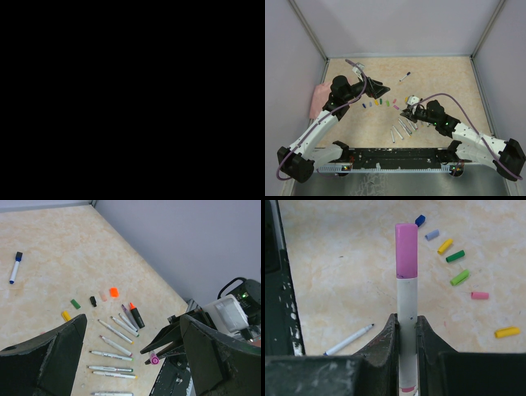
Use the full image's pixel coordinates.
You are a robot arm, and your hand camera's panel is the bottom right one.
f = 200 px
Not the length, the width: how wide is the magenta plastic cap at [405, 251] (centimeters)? Approximately 1.2 cm.
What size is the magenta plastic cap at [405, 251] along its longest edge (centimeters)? Approximately 3.0 cm.
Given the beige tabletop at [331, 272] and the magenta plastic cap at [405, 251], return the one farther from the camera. The beige tabletop.
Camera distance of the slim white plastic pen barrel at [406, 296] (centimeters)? Approximately 11.8 cm.
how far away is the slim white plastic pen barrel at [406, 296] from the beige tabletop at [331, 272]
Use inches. Approximately 11.4 in.
